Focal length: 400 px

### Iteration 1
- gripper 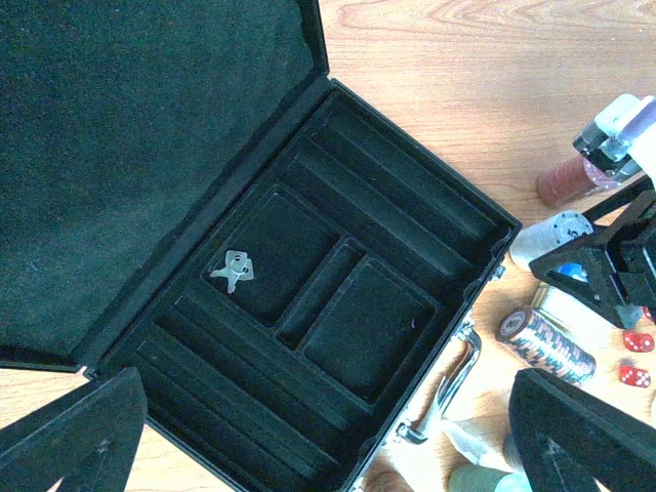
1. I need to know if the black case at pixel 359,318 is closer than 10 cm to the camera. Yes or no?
No.
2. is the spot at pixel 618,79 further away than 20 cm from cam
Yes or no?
Yes.

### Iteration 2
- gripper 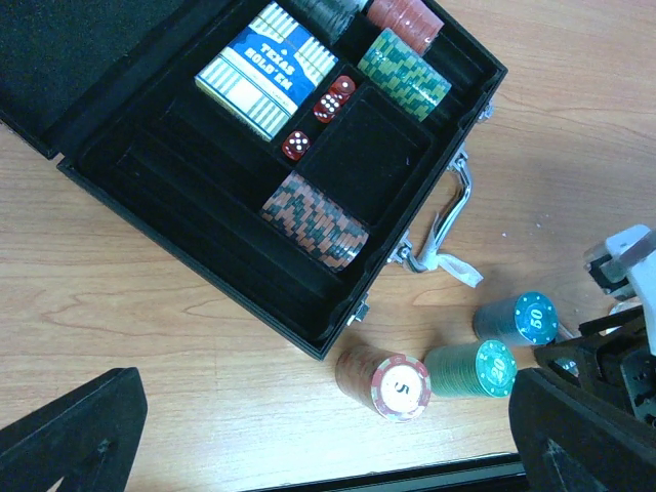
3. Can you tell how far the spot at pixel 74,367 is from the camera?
25.4 cm.
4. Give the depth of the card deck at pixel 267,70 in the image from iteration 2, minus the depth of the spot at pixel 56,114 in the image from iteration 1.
10.7 cm.

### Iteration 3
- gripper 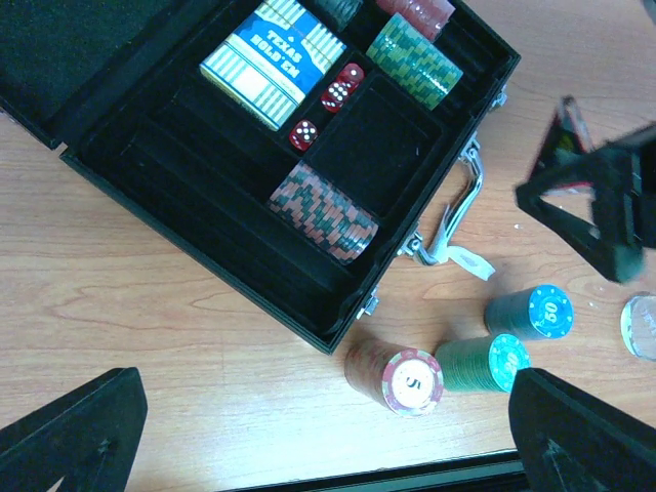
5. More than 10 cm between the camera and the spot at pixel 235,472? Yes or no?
Yes.
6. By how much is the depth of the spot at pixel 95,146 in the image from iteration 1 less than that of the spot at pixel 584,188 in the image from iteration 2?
19.3 cm.
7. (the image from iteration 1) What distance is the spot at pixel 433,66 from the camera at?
38.6 cm.
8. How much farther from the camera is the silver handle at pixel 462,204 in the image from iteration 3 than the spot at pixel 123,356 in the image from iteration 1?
4.5 cm.
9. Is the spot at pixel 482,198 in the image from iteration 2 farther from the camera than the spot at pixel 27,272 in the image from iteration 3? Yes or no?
Yes.
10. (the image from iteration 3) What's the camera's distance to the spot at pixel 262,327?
28.4 cm.
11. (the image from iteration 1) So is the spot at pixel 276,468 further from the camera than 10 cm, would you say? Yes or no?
Yes.
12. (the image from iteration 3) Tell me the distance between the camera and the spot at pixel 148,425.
25.7 cm.
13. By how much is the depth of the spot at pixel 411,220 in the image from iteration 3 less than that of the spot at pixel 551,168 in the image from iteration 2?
10.2 cm.
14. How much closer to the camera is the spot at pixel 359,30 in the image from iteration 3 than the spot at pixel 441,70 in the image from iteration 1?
6.8 cm.
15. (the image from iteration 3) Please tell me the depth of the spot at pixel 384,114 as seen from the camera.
32.2 cm.
